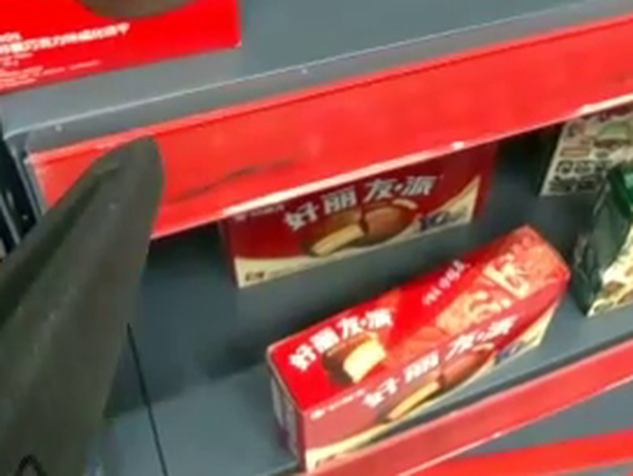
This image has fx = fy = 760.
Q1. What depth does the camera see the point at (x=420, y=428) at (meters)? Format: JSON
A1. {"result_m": 0.544}

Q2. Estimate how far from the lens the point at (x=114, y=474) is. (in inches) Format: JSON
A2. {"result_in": 21.9}

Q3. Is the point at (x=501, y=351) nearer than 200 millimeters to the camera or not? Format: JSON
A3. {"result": false}

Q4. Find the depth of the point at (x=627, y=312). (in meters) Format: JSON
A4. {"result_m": 0.585}

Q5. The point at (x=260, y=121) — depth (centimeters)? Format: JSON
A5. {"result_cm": 25.4}

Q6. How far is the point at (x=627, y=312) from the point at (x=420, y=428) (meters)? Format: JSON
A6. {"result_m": 0.192}

